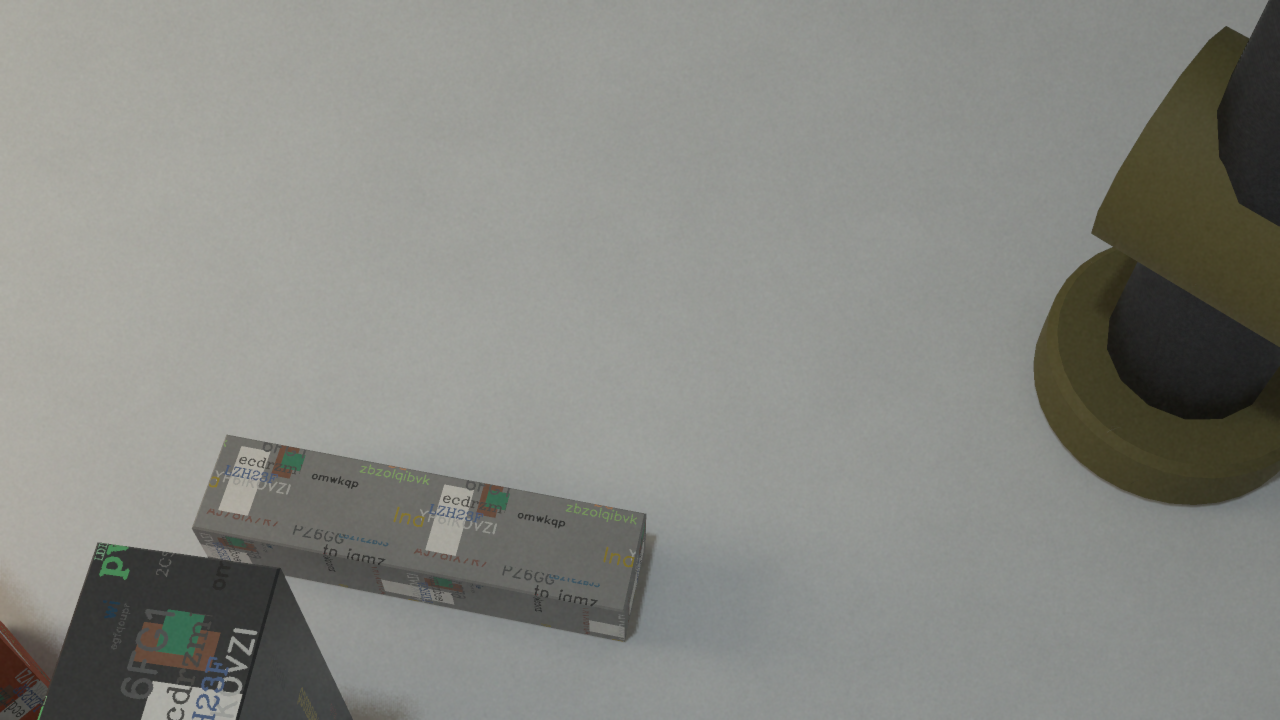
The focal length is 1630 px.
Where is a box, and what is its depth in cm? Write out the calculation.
Location: (424, 537)
Edges: (205, 494), (638, 578)
Size in pixels = sqrt((638 - 205)**2 + (578 - 494)**2) = 441 px
Physical size ~ 18.5 cm
Distance = focal length * physical size / size in pixels = 1630 * 18.5 / 441 = 68.4 cm
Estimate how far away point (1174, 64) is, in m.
0.848
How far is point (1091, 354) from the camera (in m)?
0.720
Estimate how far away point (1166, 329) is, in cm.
66.6
